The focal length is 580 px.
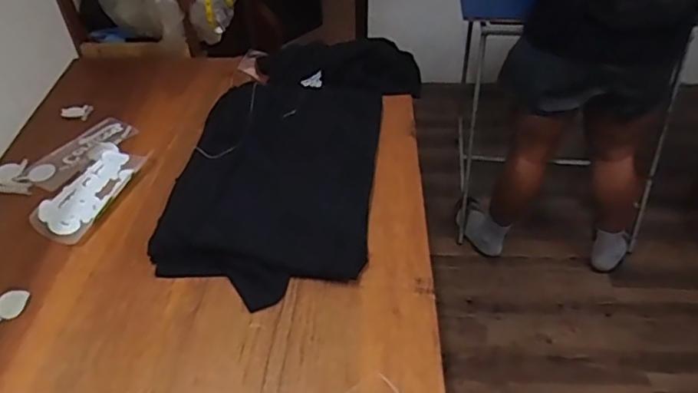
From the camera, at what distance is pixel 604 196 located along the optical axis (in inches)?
72.48

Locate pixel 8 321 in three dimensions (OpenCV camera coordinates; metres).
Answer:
(-0.556, 0.204, 0.945)

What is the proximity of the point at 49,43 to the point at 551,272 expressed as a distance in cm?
170.6

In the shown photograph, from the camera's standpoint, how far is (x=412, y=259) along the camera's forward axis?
102.8 cm

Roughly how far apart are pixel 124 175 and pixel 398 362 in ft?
2.273

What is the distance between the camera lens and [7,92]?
51.58 inches

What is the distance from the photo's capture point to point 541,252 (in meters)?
2.142

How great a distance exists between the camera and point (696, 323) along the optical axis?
1893mm

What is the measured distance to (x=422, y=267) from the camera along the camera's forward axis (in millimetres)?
1016

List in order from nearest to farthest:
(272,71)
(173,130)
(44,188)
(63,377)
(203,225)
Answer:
(63,377), (203,225), (44,188), (173,130), (272,71)

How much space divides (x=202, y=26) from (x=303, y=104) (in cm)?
38.1

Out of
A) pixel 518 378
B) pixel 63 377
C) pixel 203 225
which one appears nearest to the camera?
pixel 63 377

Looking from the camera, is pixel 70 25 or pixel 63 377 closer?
pixel 63 377

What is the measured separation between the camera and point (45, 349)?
2.959ft

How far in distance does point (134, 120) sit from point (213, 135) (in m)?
0.311

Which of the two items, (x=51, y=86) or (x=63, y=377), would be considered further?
(x=51, y=86)

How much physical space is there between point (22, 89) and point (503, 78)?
4.136ft

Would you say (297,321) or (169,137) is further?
(169,137)

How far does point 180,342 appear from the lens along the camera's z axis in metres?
0.902

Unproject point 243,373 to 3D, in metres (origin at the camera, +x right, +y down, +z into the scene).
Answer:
(-0.159, 0.266, 0.870)

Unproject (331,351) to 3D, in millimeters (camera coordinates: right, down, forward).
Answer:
(-27, 241, 898)

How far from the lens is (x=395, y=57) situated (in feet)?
4.841

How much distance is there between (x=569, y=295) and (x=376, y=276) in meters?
1.218
